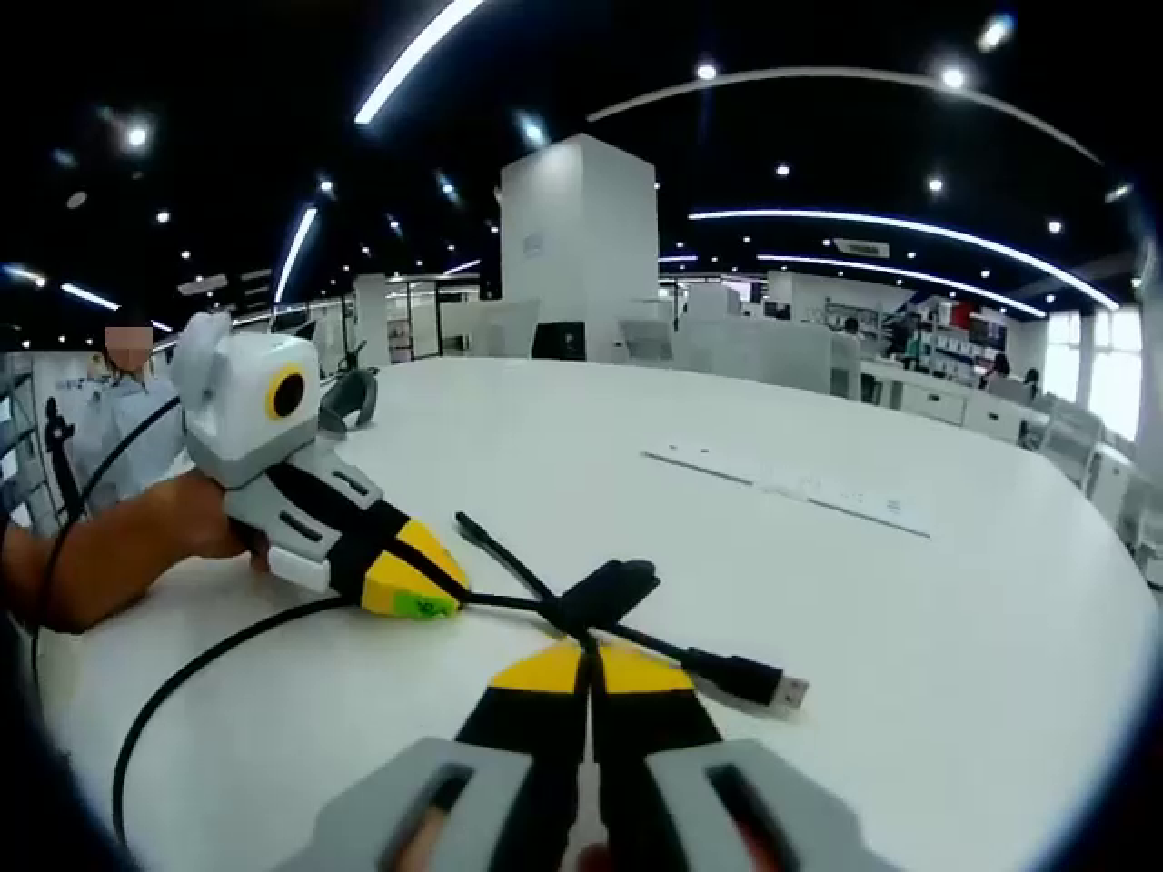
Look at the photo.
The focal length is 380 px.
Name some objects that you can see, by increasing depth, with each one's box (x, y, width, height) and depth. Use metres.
1. white pillar: [502, 134, 158, 228]; 2.448 m
2. office chair: [618, 320, 56, 47]; 2.561 m
3. white pillar: [354, 274, 37, 93]; 5.178 m

